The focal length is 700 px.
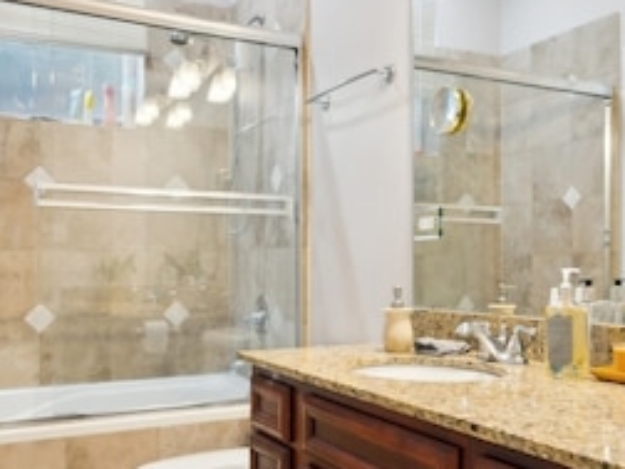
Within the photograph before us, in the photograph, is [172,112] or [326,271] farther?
[172,112]

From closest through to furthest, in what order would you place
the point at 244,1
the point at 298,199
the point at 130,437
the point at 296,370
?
the point at 296,370, the point at 130,437, the point at 298,199, the point at 244,1

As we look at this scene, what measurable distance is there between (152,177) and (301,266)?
0.91 m

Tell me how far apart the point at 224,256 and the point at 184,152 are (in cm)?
53

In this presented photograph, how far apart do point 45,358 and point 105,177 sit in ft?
2.82

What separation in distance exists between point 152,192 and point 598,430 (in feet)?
8.69

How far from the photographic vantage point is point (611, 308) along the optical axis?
4.95 feet

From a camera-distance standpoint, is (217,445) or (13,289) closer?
(217,445)

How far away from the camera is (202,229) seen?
330cm

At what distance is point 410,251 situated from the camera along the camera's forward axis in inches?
87.3

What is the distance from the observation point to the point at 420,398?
123 cm

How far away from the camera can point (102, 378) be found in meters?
3.01

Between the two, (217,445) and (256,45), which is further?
(256,45)

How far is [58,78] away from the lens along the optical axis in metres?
3.25

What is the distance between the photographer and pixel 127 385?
9.70ft

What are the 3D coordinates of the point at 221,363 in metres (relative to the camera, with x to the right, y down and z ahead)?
(-0.42, 0.61, 3.20)

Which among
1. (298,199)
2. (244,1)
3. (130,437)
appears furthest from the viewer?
(244,1)

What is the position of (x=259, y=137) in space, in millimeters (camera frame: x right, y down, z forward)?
(-239, -425, 3231)

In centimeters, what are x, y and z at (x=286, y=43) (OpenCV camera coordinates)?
(-10, -77, 294)

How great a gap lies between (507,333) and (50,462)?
5.10 feet

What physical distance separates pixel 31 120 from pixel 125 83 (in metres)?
0.45

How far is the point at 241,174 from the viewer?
330 centimetres

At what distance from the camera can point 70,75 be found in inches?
129
